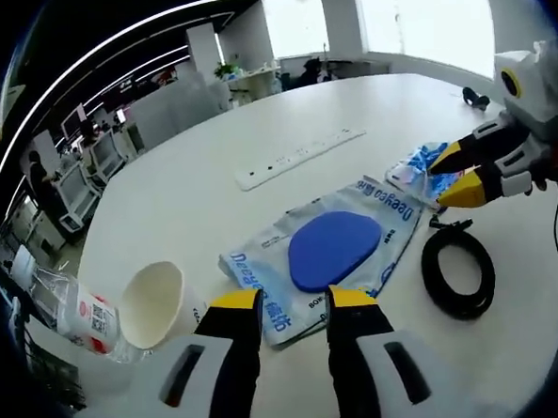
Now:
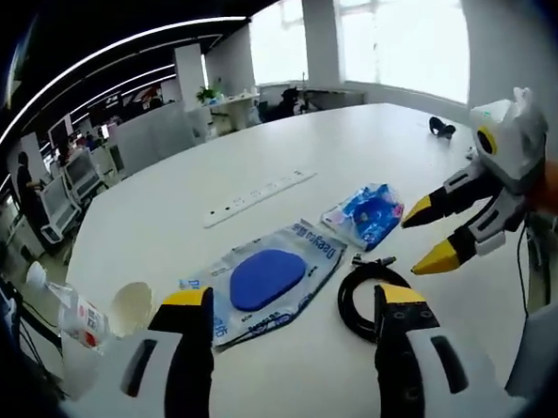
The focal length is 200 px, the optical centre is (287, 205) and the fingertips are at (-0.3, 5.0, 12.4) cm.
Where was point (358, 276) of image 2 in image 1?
[439, 242]
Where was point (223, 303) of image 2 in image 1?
[281, 284]
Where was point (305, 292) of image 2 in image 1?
[386, 262]
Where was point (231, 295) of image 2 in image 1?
[292, 271]
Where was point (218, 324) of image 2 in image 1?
[276, 314]
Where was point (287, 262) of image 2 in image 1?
[358, 226]
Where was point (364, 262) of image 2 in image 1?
[443, 224]
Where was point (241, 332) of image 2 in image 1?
[309, 322]
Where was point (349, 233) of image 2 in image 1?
[421, 192]
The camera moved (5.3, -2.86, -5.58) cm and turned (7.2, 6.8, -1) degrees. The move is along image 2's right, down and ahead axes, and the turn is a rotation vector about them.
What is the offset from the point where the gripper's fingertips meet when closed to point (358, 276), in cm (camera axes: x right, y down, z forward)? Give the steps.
In image 1: (439, 242)
Lens distortion: too large to triangulate
Depth by eye ≈ 23.8 cm
Right of the camera ≈ 9.4 cm
Down from the camera ≈ 9.4 cm
Offset = (right, down, depth) − fingertips = (9.4, 9.4, 23.8) − (-0.3, 5.0, 12.4) = (9.7, 4.4, 11.4) cm
Between the fingers? no
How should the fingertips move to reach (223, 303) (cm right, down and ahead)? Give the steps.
In image 1: (281, 284)
Lens distortion: too large to triangulate
Depth by eye ≈ 22.2 cm
Right of the camera ≈ -8.1 cm
Down from the camera ≈ 12.5 cm
Offset = (right, down, depth) − fingertips = (-8.1, 12.5, 22.2) − (-0.3, 5.0, 12.4) = (-7.8, 7.5, 9.8) cm
Between the fingers? no
